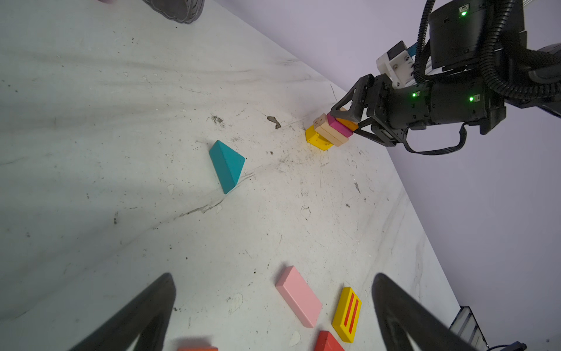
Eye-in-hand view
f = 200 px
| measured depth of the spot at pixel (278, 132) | 37.0 cm. |
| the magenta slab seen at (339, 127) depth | 38.8 cm. |
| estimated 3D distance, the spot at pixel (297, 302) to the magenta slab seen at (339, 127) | 29.2 cm. |
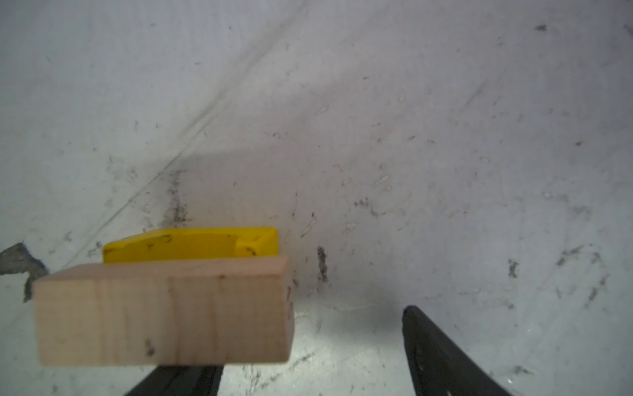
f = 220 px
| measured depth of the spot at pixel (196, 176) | 10.6 cm. |
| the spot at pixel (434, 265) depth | 10.0 cm. |
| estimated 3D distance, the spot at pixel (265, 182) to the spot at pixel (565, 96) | 13.5 cm. |
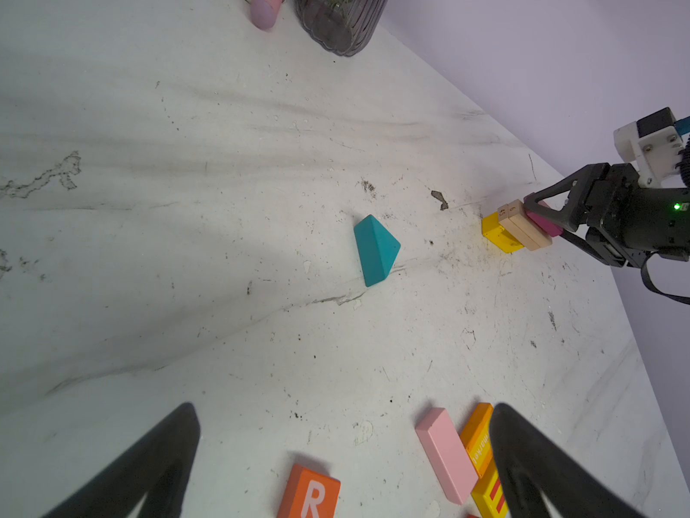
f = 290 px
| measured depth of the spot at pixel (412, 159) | 38.5 cm. |
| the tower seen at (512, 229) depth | 39.1 cm. |
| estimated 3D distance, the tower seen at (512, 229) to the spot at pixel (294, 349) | 33.1 cm. |
